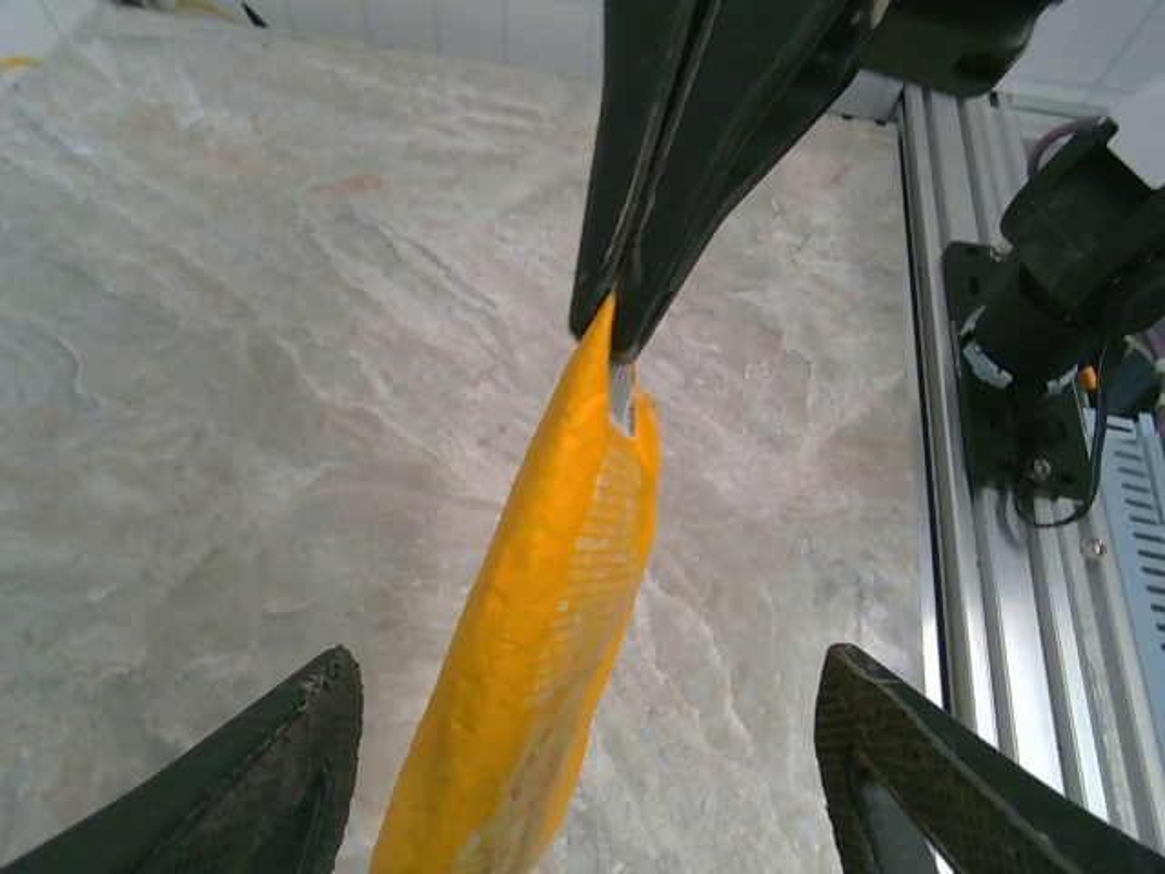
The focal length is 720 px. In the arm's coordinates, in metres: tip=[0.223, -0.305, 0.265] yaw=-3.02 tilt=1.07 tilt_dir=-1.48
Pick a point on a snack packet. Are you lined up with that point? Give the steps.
Snack packet: pixel (547, 618)
Spot straight below the gripper: (582, 721)
Gap right in the image: about -0.006 m
Gap up in the image: about 0.009 m
Image right, in the arm's axes = (cos(yaw), sin(yaw)) = (cos(-3.02), sin(-3.02)) = (-0.993, -0.121)
Image up, in the arm's axes = (-sin(yaw), cos(yaw)) = (0.121, -0.993)
Move = gap right * image right + gap up * image up = -0.006 * (-0.993, -0.121) + 0.009 * (0.121, -0.993) = (0.007, -0.008) m
Target = tip + move = (0.223, -0.305) + (0.007, -0.008) = (0.230, -0.313) m
Length of the move = sqrt(0.007^2 + (-0.008)^2) = 0.011 m
Lined up (within 0.02 m)? 0.011 < 0.02, so yes
